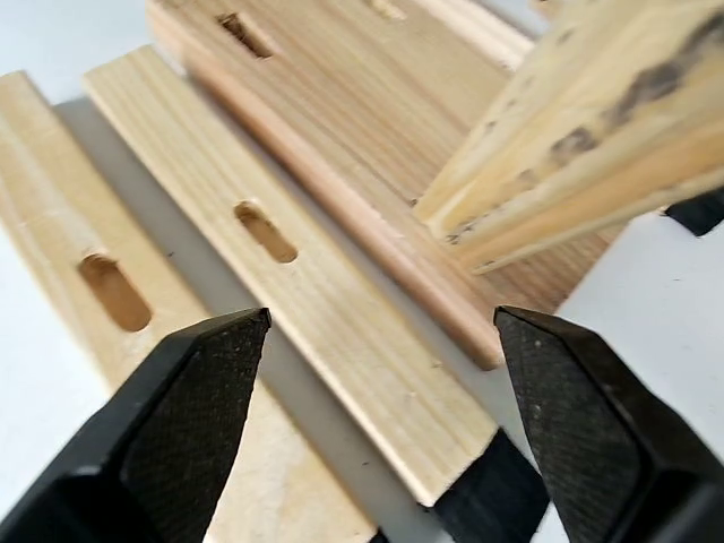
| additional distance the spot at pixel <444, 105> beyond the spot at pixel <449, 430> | 0.07 meters |
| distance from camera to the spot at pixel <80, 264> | 0.13 meters |
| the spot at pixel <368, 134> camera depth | 0.16 meters |
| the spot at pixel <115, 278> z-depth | 0.13 meters |
